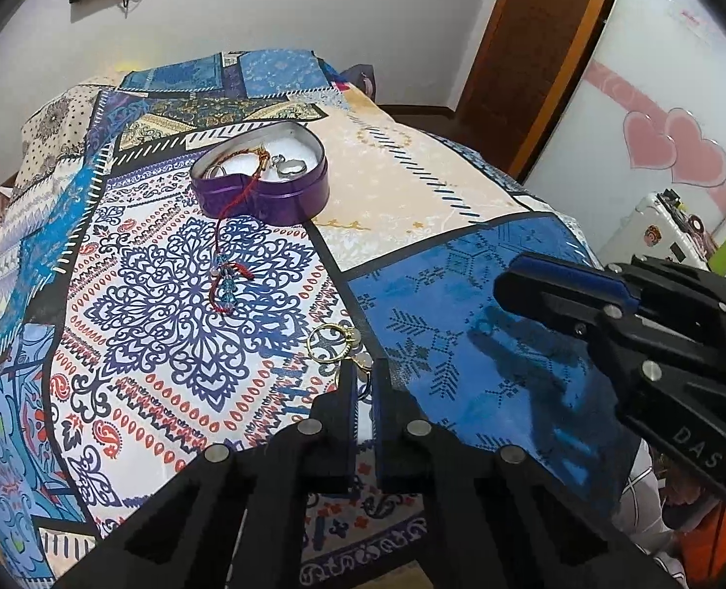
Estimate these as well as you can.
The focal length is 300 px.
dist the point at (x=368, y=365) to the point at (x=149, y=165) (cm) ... 26.4
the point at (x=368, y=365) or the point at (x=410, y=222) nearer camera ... point at (x=368, y=365)
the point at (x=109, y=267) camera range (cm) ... 14.2
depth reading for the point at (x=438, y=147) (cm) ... 27.0
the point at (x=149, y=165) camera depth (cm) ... 21.1
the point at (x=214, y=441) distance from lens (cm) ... 10.0
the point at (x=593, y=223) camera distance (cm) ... 85.9
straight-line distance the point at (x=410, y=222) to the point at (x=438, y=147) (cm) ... 13.6
